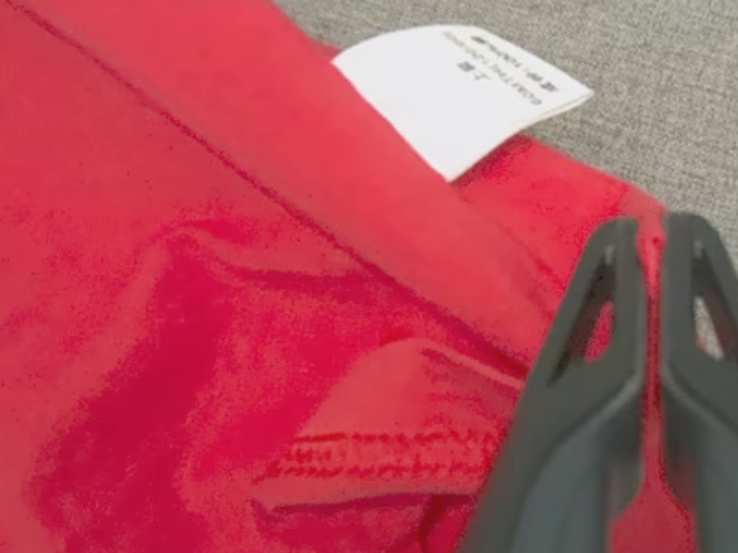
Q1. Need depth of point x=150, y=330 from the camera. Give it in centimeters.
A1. around 18.5 cm

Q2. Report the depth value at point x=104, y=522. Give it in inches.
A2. around 7.1 in

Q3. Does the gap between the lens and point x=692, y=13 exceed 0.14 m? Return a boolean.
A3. true

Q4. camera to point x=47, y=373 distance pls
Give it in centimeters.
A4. around 18.8 cm

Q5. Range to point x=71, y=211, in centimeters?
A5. around 19.5 cm

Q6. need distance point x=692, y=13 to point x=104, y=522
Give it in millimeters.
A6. around 151 mm

